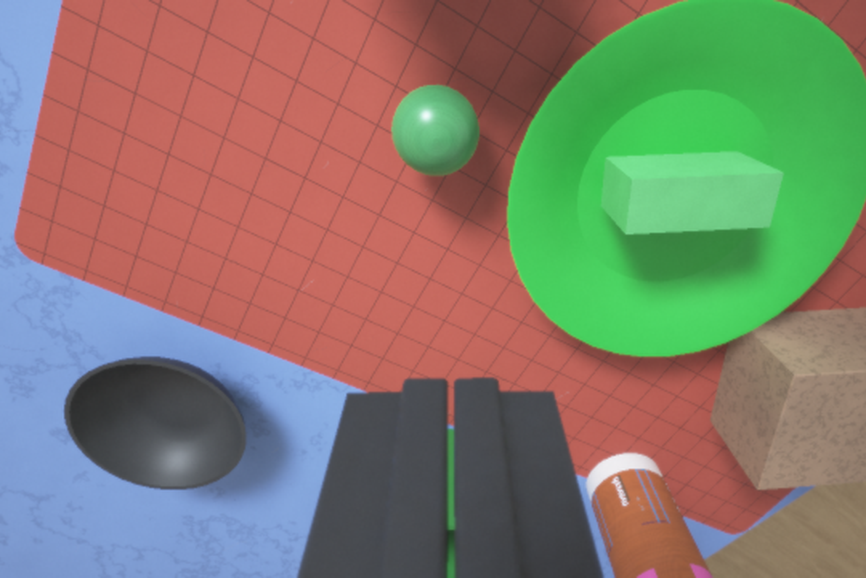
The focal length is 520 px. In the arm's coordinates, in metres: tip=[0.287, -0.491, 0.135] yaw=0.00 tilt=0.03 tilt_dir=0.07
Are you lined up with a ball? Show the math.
Ball: pixel (435, 130)
Going straight down, the gripper lands at: (439, 156)
Gap right in the picture ≈ -0.001 m
Gap up in the picture ≈ 0.011 m
Picture right, in the arm's axes = (cos(yaw), sin(yaw)) = (cos(0.00), sin(0.00)) = (1.000, 0.000)
Picture up, in the arm's axes = (-sin(yaw), cos(yaw)) = (0.000, 1.000)
Move = gap right · picture right + gap up · picture up = -0.001 · (1.000, 0.000) + 0.011 · (0.000, 1.000) = (-0.001, 0.011) m
Goal = tip + move = (0.287, -0.491) + (-0.001, 0.011) = (0.286, -0.480) m
Distance to move = √((-0.001)² + 0.011²) = 0.011 m
Lined up (within 0.02 m)? 0.011 < 0.02, so yes
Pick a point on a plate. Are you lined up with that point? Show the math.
Plate: pixel (691, 105)
Going straight down, the gripper lands at: (439, 156)
Gap right in the picture ≈ 0.134 m
Gap up in the picture ≈ 0.018 m
Picture right, in the arm's axes = (cos(yaw), sin(yaw)) = (cos(0.00), sin(0.00)) = (1.000, 0.000)
Picture up, in the arm's axes = (-sin(yaw), cos(yaw)) = (0.000, 1.000)
Move = gap right · picture right + gap up · picture up = 0.134 · (1.000, 0.000) + 0.018 · (0.000, 1.000) = (0.134, 0.018) m
Goal = tip + move = (0.287, -0.491) + (0.134, 0.018) = (0.421, -0.473) m
Distance to move = √(0.134² + 0.018²) = 0.135 m
Lined up (within 0.02 m)? 0.135 ≥ 0.02, so no
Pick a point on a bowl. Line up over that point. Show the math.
Bowl: pixel (156, 423)
Going straight down, the gripper lands at: (439, 156)
Gap right in the picture ≈ -0.190 m
Gap up in the picture ≈ -0.189 m
Picture right, in the arm's axes = (cos(yaw), sin(yaw)) = (cos(0.00), sin(0.00)) = (1.000, 0.000)
Picture up, in the arm's axes = (-sin(yaw), cos(yaw)) = (0.000, 1.000)
Move = gap right · picture right + gap up · picture up = -0.190 · (1.000, 0.000) + (-0.189) · (0.000, 1.000) = (-0.190, -0.189) m
Goal = tip + move = (0.287, -0.491) + (-0.190, -0.189) = (0.097, -0.680) m
Distance to move = √((-0.190)² + (-0.189)²) = 0.268 m
Already lined up (within 0.02 m)? 0.268 ≥ 0.02, so no
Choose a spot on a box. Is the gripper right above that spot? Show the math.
Box: pixel (825, 398)
Going straight down, the gripper lands at: (439, 156)
Gap right in the picture ≈ 0.217 m
Gap up in the picture ≈ -0.130 m
Picture right, in the arm's axes = (cos(yaw), sin(yaw)) = (cos(0.00), sin(0.00)) = (1.000, 0.000)
Picture up, in the arm's axes = (-sin(yaw), cos(yaw)) = (0.000, 1.000)
Move = gap right · picture right + gap up · picture up = 0.217 · (1.000, 0.000) + (-0.130) · (0.000, 1.000) = (0.217, -0.130) m
Goal = tip + move = (0.287, -0.491) + (0.217, -0.130) = (0.504, -0.621) m
Distance to move = √(0.217² + (-0.130)²) = 0.253 m
Lined up (within 0.02 m)? 0.253 ≥ 0.02, so no
